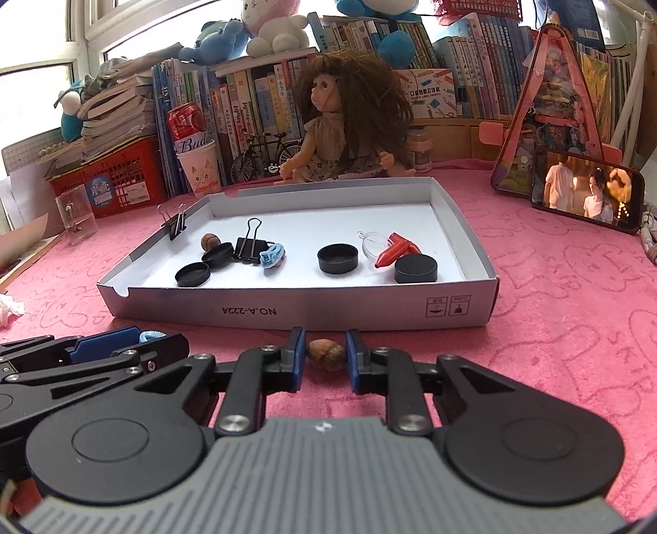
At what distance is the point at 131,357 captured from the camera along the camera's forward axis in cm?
11.5

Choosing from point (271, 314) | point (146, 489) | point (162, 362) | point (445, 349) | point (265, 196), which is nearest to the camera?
point (146, 489)

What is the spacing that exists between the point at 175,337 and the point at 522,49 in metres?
0.742

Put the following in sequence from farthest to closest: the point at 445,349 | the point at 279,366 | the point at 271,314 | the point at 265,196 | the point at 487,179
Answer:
the point at 487,179 → the point at 265,196 → the point at 271,314 → the point at 445,349 → the point at 279,366

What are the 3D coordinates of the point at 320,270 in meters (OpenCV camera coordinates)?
(-0.003, 0.007, 0.254)

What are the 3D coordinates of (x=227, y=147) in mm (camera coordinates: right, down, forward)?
(-198, -234, 575)

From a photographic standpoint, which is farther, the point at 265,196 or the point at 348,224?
the point at 265,196

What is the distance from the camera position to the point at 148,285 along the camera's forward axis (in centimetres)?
25.8

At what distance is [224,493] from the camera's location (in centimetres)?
3.6

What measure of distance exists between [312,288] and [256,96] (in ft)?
1.709

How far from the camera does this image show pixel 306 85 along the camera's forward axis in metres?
0.451

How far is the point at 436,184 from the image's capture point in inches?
12.84

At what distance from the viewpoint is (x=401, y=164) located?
444mm

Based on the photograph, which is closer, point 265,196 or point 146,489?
point 146,489

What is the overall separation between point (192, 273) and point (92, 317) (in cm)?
11.6

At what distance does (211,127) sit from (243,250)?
1.350 ft

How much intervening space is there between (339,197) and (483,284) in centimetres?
24.6

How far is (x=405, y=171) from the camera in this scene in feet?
1.387

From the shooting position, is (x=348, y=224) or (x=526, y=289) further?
(x=348, y=224)

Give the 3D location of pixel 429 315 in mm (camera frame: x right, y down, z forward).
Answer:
(61, 32, 170)

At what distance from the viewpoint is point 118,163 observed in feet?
1.771

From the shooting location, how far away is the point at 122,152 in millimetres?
521

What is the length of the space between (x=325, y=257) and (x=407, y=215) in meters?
0.127
